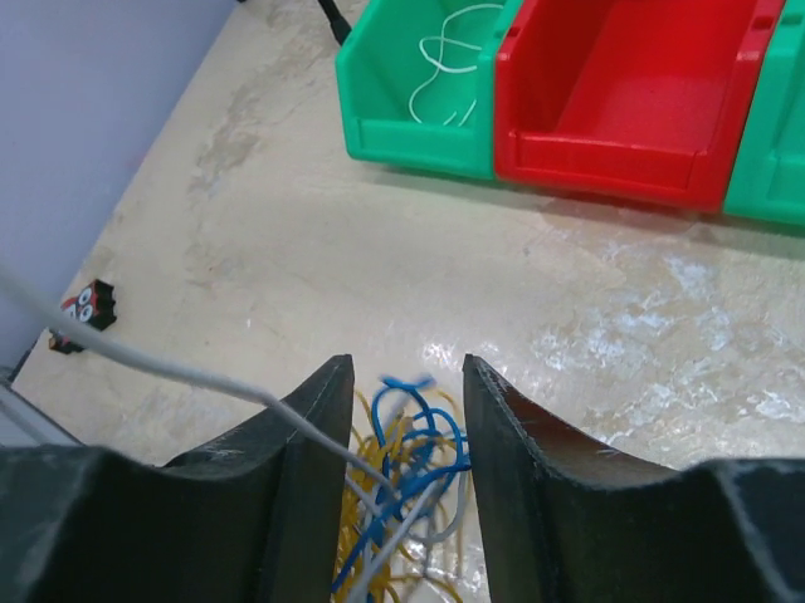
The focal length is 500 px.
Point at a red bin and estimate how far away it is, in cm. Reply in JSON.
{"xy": [624, 94], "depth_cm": 30.5}
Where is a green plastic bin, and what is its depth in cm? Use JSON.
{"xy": [381, 65], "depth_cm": 34.8}
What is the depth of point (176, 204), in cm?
49.7
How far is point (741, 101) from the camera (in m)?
0.204
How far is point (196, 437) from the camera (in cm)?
35.9
